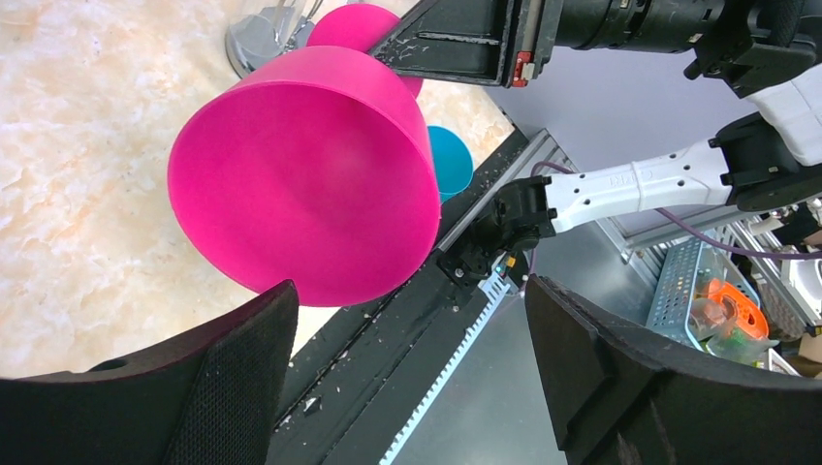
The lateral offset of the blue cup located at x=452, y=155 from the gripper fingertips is 0.039 m to the right.
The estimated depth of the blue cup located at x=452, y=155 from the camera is 0.481 m.
